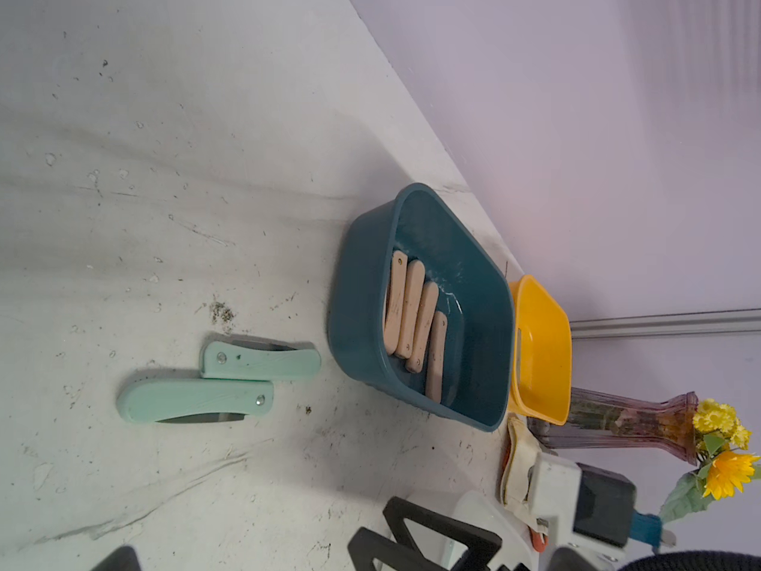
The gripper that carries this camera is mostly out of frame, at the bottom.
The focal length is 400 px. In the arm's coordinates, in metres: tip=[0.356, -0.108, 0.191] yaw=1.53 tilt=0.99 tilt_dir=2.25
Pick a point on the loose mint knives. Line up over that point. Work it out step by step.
Loose mint knives: at (194, 397)
Where the gripper would land: (100, 474)
Gap right in the image ≈ 0.046 m
Gap up in the image ≈ 0.036 m
Image right, in the arm's axes = (cos(yaw), sin(yaw)) = (cos(1.53), sin(1.53)) = (0.041, 0.999)
Image up, in the arm's axes = (-sin(yaw), cos(yaw)) = (-0.999, 0.041)
Move = gap right × image right + gap up × image up = 0.046 × (0.041, 0.999) + 0.036 × (-0.999, 0.041) = (-0.034, 0.047) m
Goal = tip + move = (0.356, -0.108) + (-0.034, 0.047) = (0.322, -0.061) m
Length of the move = √((-0.034)² + 0.047²) = 0.058 m
Lined up before moving (within 0.02 m)? 0.058 ≥ 0.02, so no
